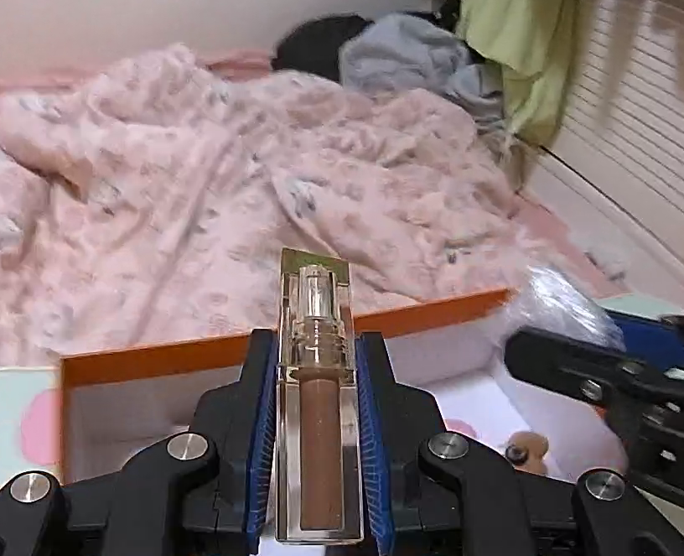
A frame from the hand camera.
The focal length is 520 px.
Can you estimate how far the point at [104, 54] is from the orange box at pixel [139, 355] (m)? 1.29 m
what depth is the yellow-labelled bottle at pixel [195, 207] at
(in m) not in this picture
